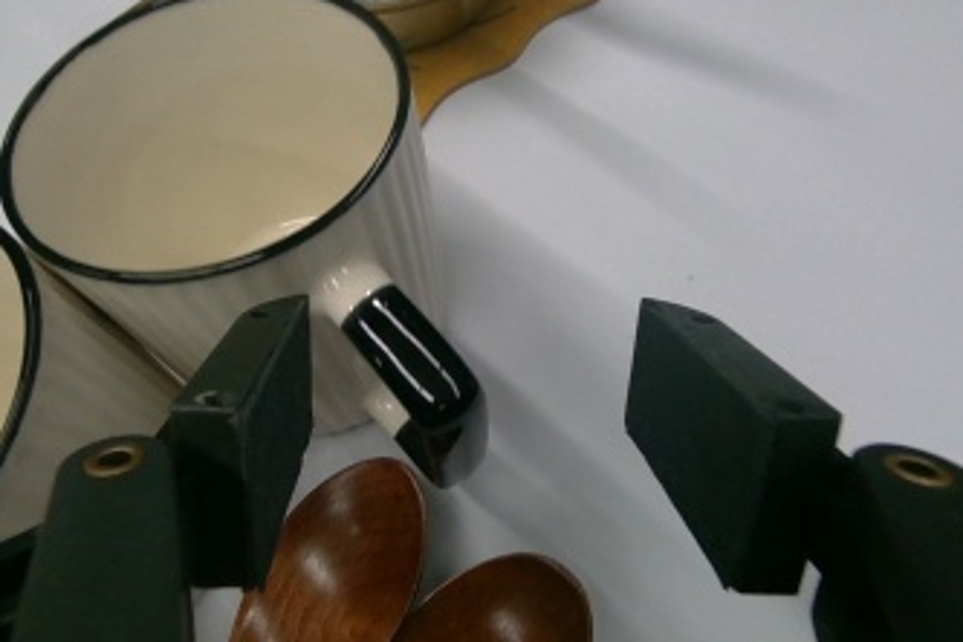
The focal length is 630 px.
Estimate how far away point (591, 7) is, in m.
0.276
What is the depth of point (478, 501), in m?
0.177
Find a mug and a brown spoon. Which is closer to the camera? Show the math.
Mug: at (212, 172), depth ≈ 18.7 cm
Brown spoon: at (516, 600), depth ≈ 15.1 cm
Depths: 15.1 < 18.7
Answer: brown spoon
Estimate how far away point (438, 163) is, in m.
0.241
